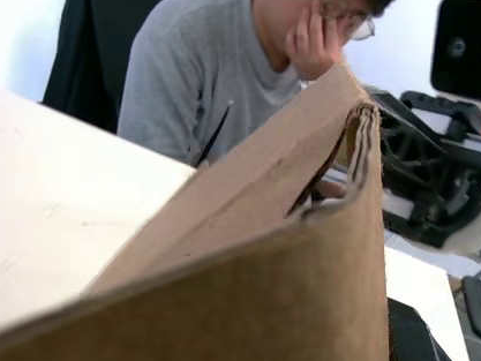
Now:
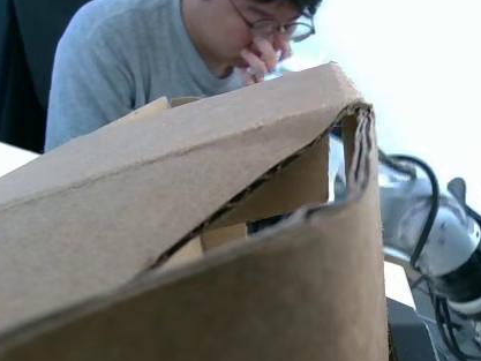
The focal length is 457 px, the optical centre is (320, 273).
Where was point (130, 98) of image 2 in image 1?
[199, 90]
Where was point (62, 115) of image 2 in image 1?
[133, 102]
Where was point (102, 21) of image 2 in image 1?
[178, 16]
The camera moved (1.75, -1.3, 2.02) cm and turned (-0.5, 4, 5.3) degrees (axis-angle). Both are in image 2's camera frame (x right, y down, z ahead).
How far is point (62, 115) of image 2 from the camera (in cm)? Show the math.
Match in image 1: (133, 102)
Lens distortion: small
With the camera's turn undone = (133, 102) rotated by (0.5, -4, -5.3) degrees = (78, 112)
Disparity in x = 78 - 62 = 16 px
Pixels from centre = 78 - 320 = -242 px
Depth = (focal length * move right - pixels from centre * move ahead) / disparity = (457 * 1.75 - (-242) * 2.02) / 16 = (799.75 - (-488.84)) / 16 = 1288.59 / 16 = 80.5 cm
